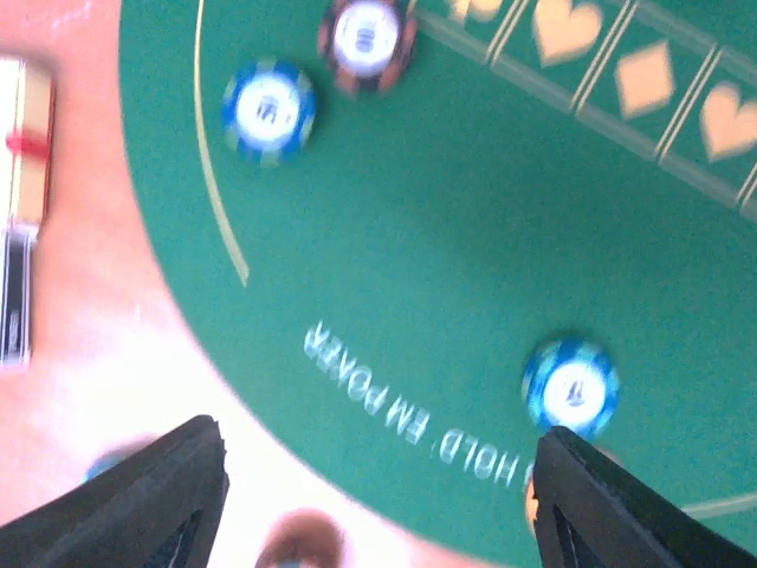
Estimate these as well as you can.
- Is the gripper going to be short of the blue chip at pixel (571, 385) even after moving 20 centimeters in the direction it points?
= No
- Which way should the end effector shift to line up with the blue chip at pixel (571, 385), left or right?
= right
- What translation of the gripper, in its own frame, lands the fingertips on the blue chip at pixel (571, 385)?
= Right by 8.3 centimeters; down by 5.8 centimeters; forward by 9.5 centimeters
